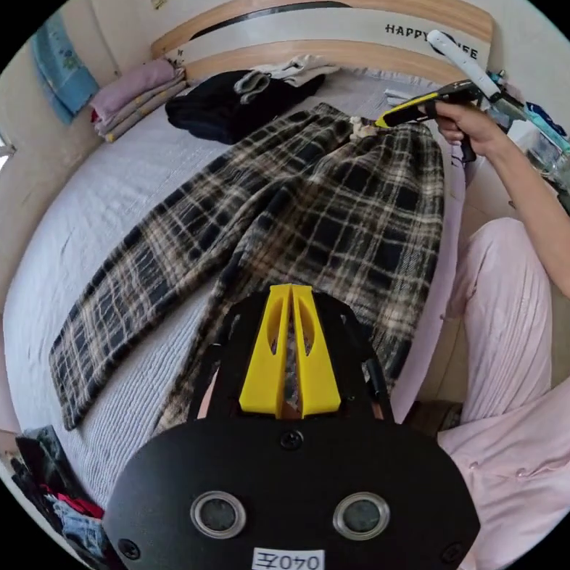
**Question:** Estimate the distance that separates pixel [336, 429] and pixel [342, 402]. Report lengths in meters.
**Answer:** 0.016 meters

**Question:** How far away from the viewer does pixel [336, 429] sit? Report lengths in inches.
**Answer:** 1.9 inches

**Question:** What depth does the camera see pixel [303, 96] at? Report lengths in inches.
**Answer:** 17.5 inches

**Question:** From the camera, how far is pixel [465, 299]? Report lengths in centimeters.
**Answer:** 28.0 centimeters

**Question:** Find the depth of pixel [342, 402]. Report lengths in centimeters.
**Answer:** 6.3 centimeters

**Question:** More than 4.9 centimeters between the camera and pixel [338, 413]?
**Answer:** yes

